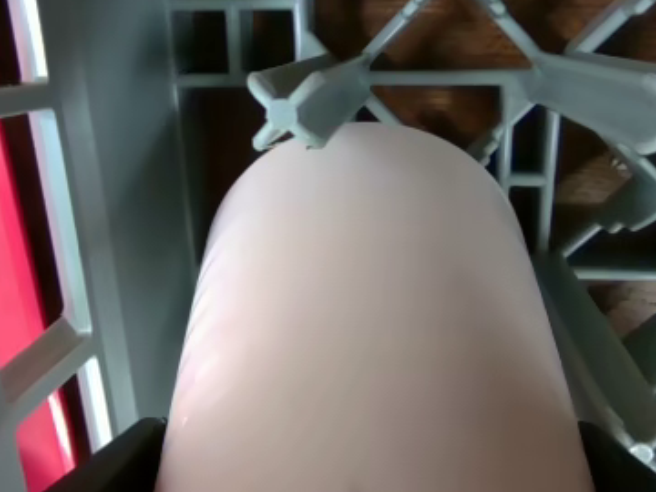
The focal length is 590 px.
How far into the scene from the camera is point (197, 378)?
0.08 meters

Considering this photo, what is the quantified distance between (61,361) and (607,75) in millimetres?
112

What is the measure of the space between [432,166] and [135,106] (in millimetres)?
75

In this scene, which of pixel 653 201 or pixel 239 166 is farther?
pixel 239 166

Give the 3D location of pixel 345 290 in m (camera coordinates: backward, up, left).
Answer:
(-0.080, -0.006, -0.002)

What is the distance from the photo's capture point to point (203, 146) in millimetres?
169

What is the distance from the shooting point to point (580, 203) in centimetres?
15.9

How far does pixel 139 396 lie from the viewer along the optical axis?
0.15 metres

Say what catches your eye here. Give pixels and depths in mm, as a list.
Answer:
- small white-pink cup (370, 383): 71 mm

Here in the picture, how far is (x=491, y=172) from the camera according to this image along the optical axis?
15.4cm

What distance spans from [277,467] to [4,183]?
149mm

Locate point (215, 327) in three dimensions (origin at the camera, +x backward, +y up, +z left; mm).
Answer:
(-84, -11, 15)

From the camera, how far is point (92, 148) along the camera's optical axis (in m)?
0.12

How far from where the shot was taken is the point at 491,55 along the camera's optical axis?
0.490 feet

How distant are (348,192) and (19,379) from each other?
0.230ft

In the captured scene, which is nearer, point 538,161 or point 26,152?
point 538,161

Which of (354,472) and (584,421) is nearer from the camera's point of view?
(354,472)

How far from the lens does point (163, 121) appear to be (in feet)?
0.49
